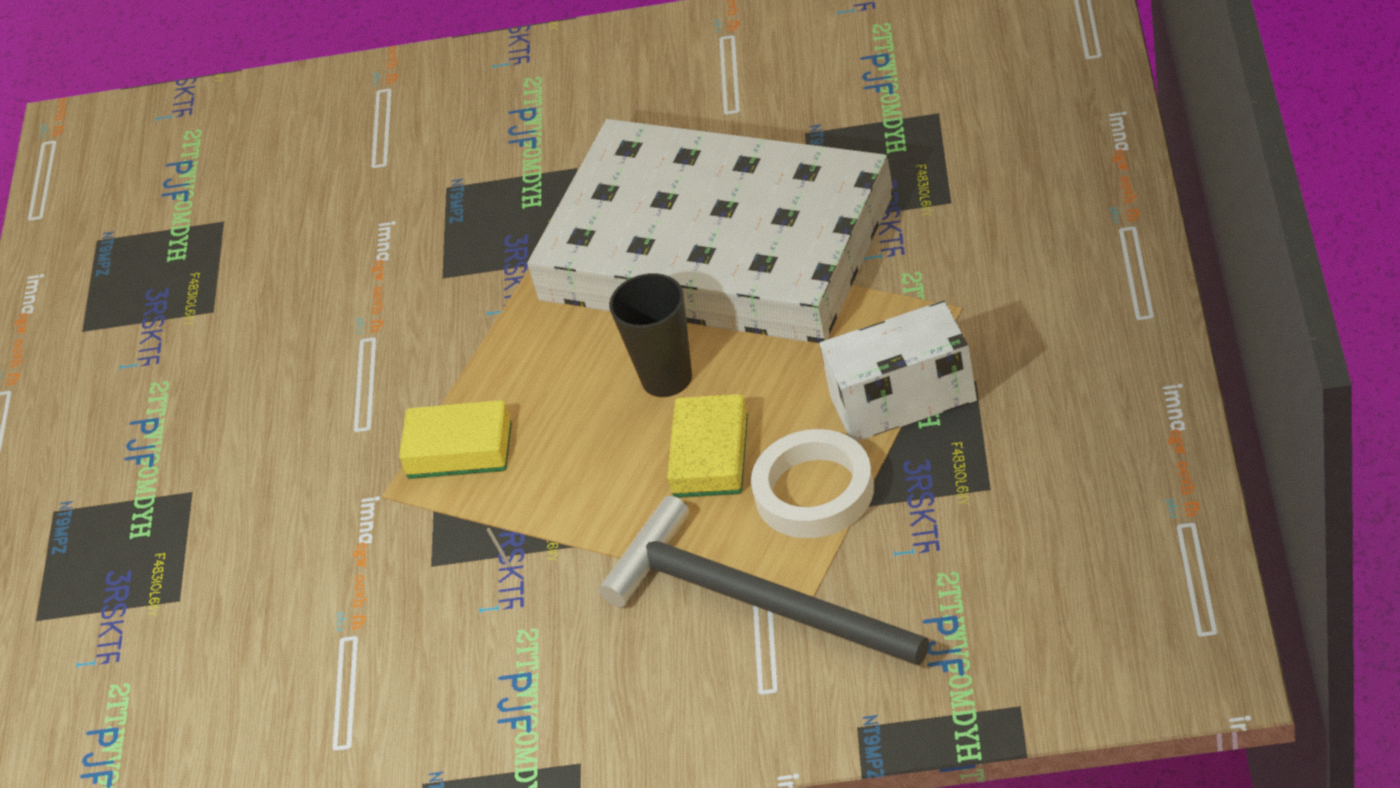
Where along the depth axis is the sponge @ (x=455, y=439), counting from the camera (cm)? Write numbers in words.
Answer: Two hundred sixty-one centimetres
What's the camera depth reading for the point at (x=532, y=259) (cm)? Write numbers in words.
Answer: Two hundred seventy-two centimetres
Would you say the box @ (x=716, y=226) lies more than 200 centimetres from where the camera is? Return a boolean.
Answer: True
For the log: distance between the box @ (x=716, y=226) and the sponge @ (x=455, y=439) (cm)? Write numbers in words.
Answer: Thirty-three centimetres
The point at (x=83, y=525) from the point at (x=180, y=670), distance (cm)? Write numbers in words.
Answer: Twenty-two centimetres
Depth to the point at (x=83, y=525), please. Answer in cm. Write numbers in words.
Answer: Two hundred sixty-six centimetres
how about the point at (x=604, y=303), is it farther than 700 centimetres from the camera
Return a boolean.
Answer: False
